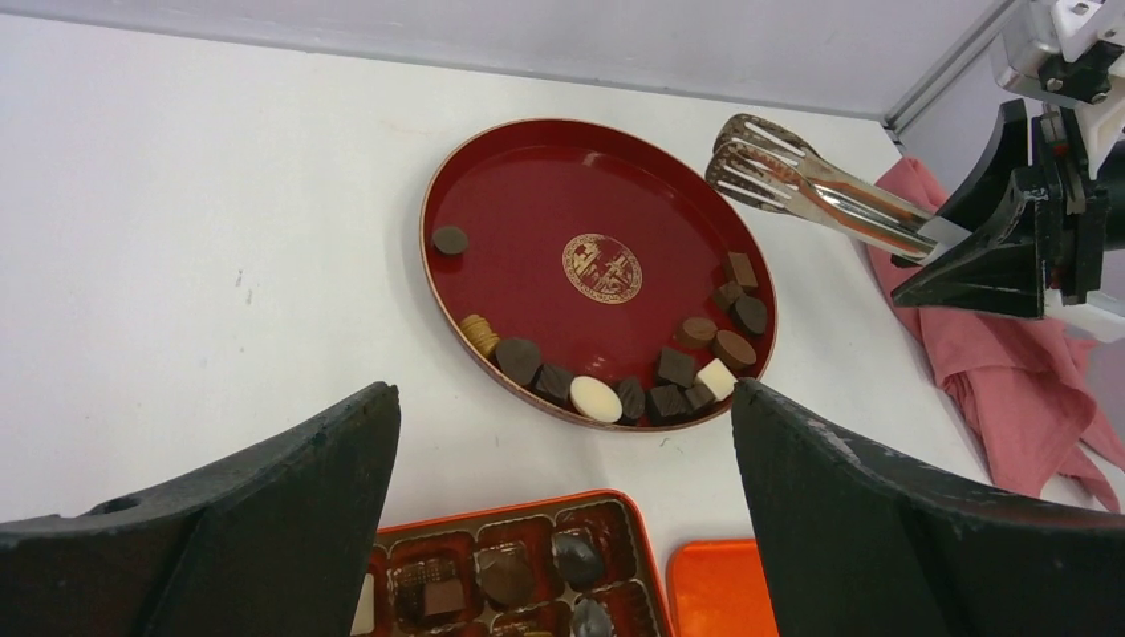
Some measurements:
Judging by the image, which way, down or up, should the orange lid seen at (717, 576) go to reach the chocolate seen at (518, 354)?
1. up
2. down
1. up
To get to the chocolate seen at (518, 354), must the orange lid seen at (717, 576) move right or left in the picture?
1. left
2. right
1. left
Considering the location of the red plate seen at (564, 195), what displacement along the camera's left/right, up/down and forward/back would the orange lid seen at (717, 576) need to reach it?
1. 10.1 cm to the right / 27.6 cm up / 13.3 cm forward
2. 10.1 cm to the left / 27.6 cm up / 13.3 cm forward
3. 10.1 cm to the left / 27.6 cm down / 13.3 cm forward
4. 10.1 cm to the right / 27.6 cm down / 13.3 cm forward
2. 10.1 cm to the left / 27.6 cm up / 13.3 cm forward
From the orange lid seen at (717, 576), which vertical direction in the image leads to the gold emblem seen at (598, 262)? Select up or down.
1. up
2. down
1. up
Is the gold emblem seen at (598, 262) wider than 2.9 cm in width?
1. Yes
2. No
1. Yes
